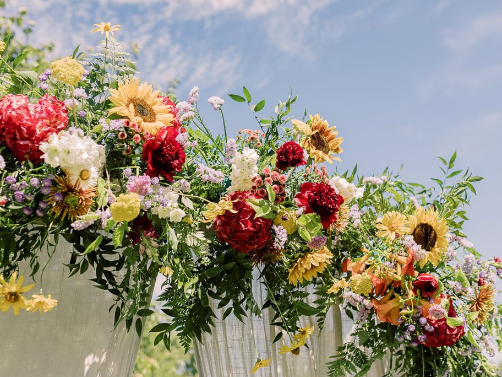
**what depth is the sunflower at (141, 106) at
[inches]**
The camera is 45.3 inches from the sunflower at (141, 106).

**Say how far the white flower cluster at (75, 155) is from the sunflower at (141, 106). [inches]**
~7.9 inches

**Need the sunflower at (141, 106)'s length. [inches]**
Probably 4.9 inches.

